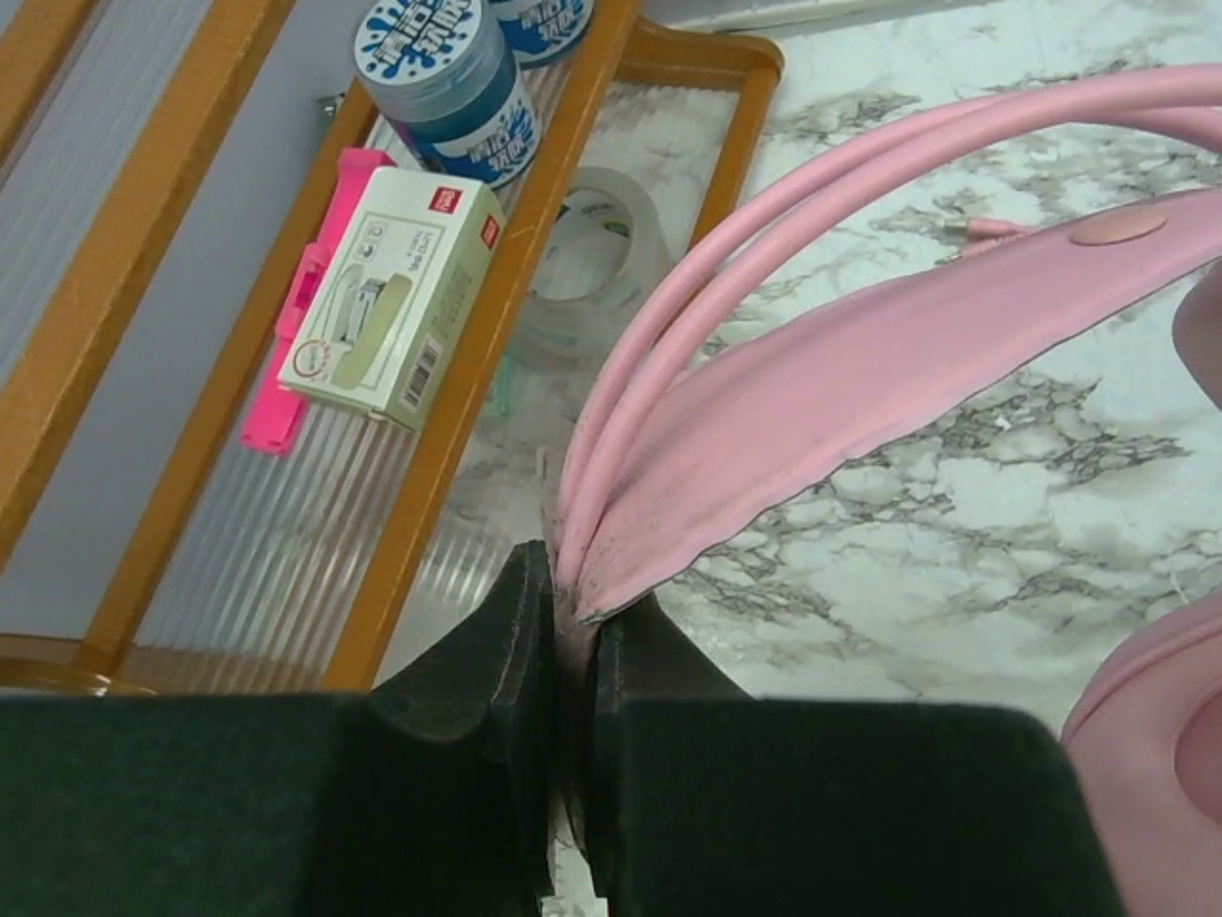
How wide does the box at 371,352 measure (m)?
0.061 metres.
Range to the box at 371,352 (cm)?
31.0 centimetres.
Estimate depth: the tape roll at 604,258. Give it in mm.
465 millimetres.
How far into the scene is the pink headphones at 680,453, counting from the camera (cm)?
11.3 centimetres.
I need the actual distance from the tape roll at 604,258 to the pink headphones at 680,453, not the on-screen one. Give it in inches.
14.7 inches.
